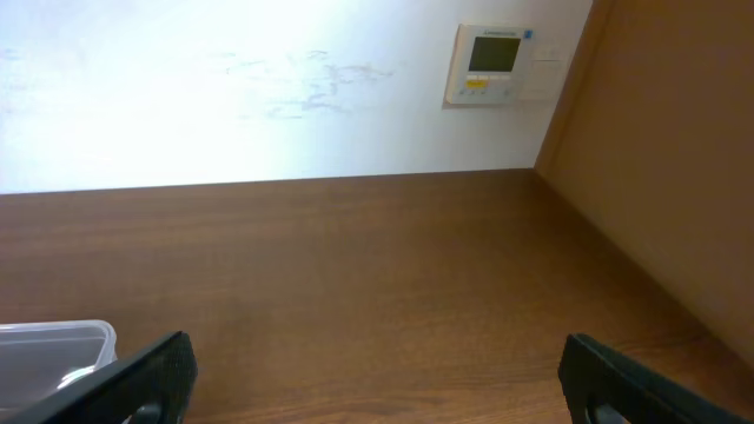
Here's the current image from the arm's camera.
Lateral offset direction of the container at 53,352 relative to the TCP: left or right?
left

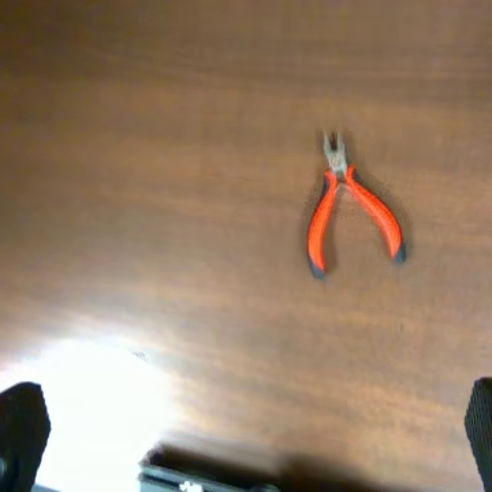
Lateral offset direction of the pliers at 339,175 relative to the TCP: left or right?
right

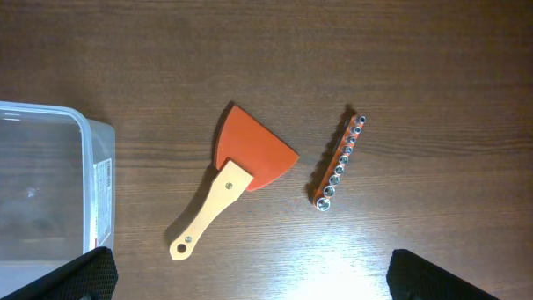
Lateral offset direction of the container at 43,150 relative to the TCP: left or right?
left

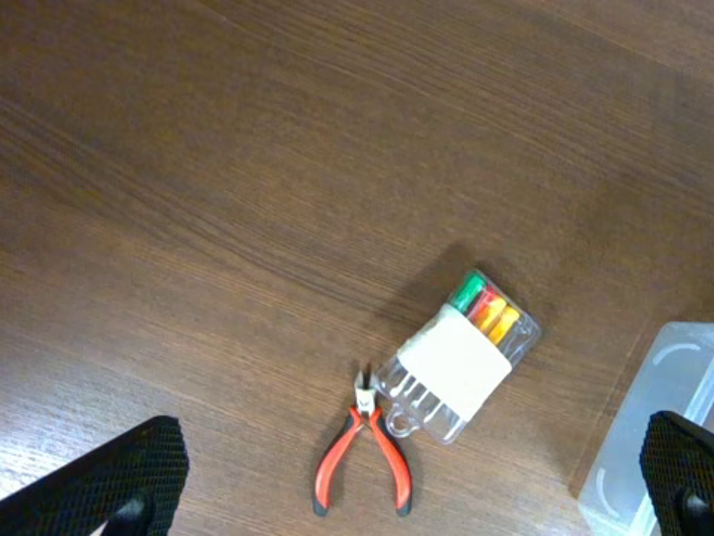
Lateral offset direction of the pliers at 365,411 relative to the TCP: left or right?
left

